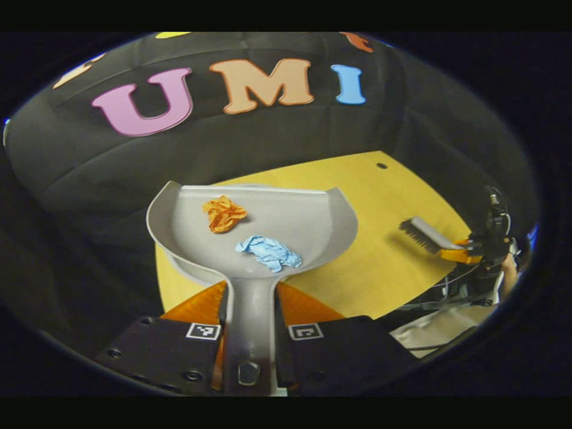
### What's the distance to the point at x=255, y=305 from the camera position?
about 0.111 m

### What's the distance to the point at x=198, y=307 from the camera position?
about 0.088 m

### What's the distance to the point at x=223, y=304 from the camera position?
about 0.095 m

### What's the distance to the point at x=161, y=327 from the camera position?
about 0.055 m

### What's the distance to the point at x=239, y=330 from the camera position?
about 0.094 m

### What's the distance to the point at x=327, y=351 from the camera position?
about 0.052 m

